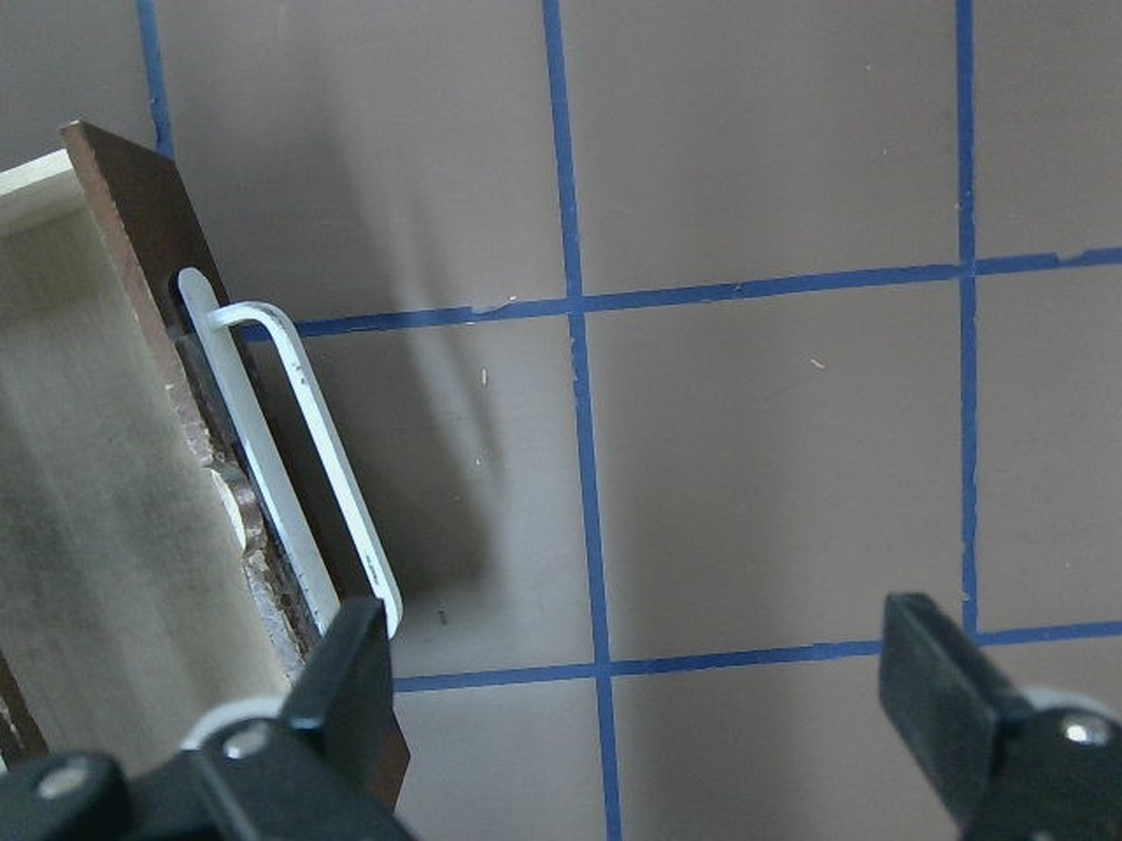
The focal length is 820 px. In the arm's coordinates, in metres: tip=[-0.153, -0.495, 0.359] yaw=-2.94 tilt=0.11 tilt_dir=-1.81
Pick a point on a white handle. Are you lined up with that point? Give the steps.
White handle: pixel (213, 319)
Where the gripper would land: (581, 419)
Error right in the picture ≈ -0.158 m
Error up in the picture ≈ 0.062 m
Picture right, in the arm's axes = (cos(yaw), sin(yaw)) = (cos(-2.94), sin(-2.94)) = (-0.980, -0.200)
Picture up, in the arm's axes = (-sin(yaw), cos(yaw)) = (0.200, -0.980)
Move = error right × picture right + error up × picture up = -0.158 × (-0.980, -0.200) + 0.062 × (0.200, -0.980) = (0.167, -0.029) m
Goal = tip + move = (-0.153, -0.495) + (0.167, -0.029) = (0.014, -0.524) m
Distance to move = √(0.167² + (-0.029)²) = 0.169 m
Lined up (within 0.02 m)? 0.169 ≥ 0.02, so no
